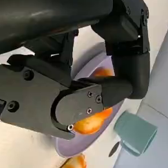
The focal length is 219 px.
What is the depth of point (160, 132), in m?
0.62
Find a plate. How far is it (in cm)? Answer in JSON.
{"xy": [77, 143], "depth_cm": 36.8}
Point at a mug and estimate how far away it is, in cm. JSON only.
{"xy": [135, 131], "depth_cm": 51.2}
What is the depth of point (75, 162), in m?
0.40
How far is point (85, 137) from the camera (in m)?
0.38
